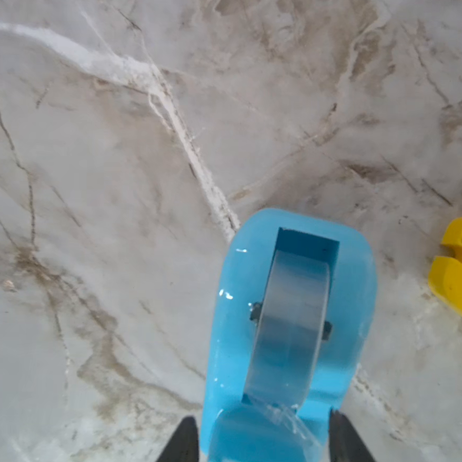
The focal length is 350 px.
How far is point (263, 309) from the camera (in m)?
0.110
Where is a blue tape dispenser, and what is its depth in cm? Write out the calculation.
Pixel: (298, 280)
Endpoints: (210, 340), (350, 380)
Size in pixels = sqrt((350 - 210)**2 + (380 - 340)**2) = 146 px
Actual size ~ 5.1 cm
Distance from the camera = focal length * actual size / size in pixels = 350 * 5.1 / 146 = 12.2 cm
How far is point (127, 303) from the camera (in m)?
0.165
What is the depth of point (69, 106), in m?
0.170
